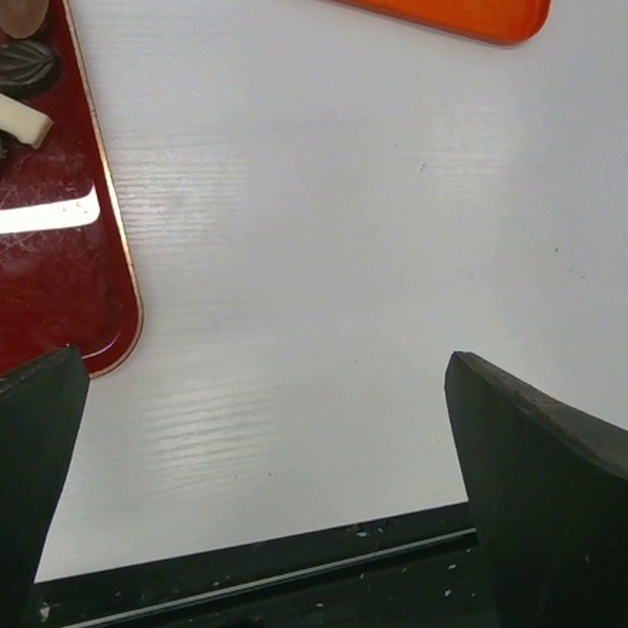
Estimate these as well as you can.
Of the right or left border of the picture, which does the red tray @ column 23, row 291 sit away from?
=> Right.
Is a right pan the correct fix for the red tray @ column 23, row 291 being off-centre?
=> No.
